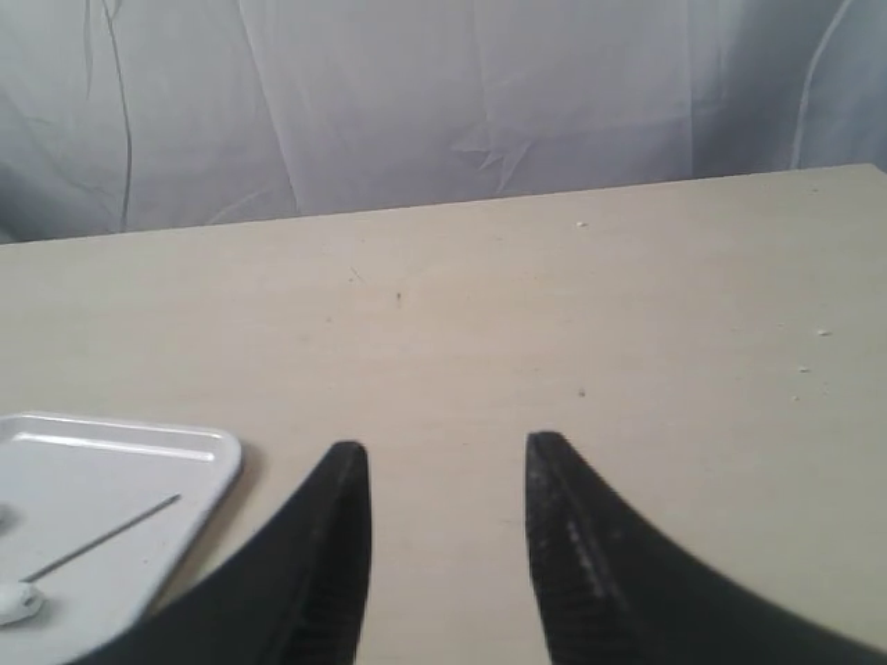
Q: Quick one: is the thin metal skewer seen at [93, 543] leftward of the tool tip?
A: yes
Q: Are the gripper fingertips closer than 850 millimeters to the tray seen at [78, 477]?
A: yes
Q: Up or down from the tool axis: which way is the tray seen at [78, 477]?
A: Move the gripper down.
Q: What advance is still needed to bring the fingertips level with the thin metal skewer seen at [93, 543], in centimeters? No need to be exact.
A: About 19 centimeters along the axis.
